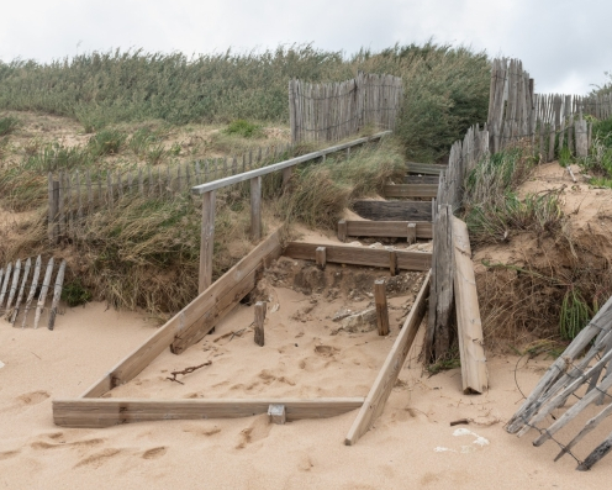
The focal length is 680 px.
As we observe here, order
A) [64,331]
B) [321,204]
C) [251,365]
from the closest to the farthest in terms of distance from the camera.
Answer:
[251,365]
[64,331]
[321,204]

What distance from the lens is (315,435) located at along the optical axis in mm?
3829

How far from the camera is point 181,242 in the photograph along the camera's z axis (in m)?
6.53

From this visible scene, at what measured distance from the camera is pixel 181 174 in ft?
24.1

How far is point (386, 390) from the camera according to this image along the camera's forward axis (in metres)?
4.25

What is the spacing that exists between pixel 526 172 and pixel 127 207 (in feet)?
14.3

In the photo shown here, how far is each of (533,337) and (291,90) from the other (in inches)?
238

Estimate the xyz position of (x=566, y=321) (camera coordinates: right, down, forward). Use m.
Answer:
(1.94, 0.57, 4.96)

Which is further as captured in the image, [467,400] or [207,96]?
[207,96]

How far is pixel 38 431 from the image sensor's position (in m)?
4.26

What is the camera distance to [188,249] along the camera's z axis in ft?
21.5

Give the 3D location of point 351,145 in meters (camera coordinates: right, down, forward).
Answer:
(0.67, -1.49, 10.11)

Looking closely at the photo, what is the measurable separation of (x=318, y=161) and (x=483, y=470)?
645 centimetres

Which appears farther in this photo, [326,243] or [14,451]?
[326,243]

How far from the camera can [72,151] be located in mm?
9271

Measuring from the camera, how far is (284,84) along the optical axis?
15.4 metres

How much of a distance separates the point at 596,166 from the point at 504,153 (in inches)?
45.8

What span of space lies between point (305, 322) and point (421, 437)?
261cm

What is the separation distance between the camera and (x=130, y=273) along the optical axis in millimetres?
6538

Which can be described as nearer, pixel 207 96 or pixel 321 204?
pixel 321 204

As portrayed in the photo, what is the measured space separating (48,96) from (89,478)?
1190cm

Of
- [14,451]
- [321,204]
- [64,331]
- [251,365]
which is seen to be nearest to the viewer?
[14,451]

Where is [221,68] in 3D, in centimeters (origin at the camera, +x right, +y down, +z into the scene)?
(-204, -426, 1645)
